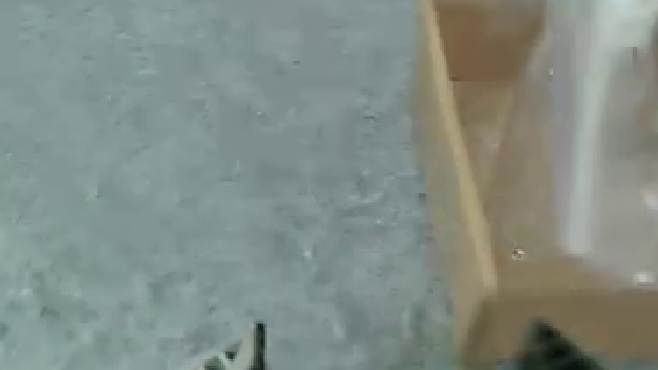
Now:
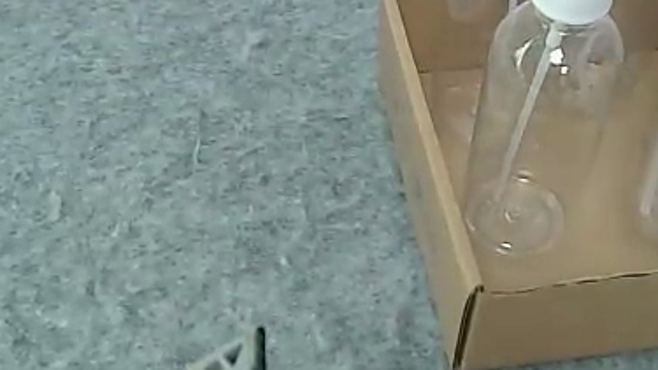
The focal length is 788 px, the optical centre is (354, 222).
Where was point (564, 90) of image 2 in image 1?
moved
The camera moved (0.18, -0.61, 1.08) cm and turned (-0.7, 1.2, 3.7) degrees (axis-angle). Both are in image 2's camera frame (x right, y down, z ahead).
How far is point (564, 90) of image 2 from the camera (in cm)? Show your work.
In image 1: it moved, so can't triangulate
Depth by eye ≈ 26.3 cm
